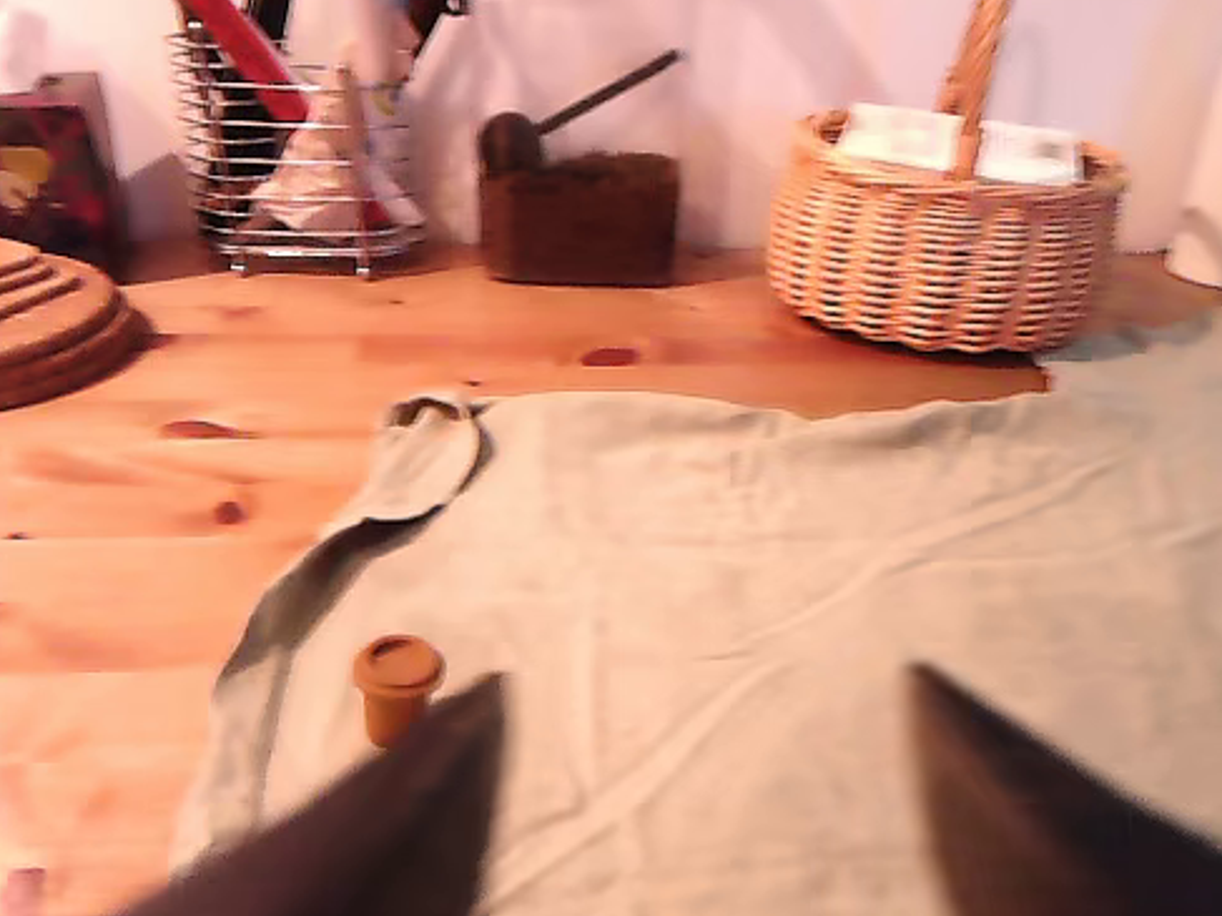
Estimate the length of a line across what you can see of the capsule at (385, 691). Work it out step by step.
Actual size: about 3.6 cm
Edge pixels: (364, 732), (416, 637)
Apparent size = sqrt((416 - 364)^2 + (732 - 637)^2) = 108 px
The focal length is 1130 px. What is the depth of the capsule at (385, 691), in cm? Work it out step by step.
Depth = focal length * actual size / apparent size = 1130 * 3.6 / 108 = 37.7 cm
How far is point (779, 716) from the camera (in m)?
0.420
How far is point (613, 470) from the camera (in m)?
0.569
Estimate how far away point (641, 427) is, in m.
0.600
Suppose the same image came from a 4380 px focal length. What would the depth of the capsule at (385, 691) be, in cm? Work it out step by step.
Depth = focal length * actual size / apparent size = 4380 * 3.6 / 108 = 146.0 cm
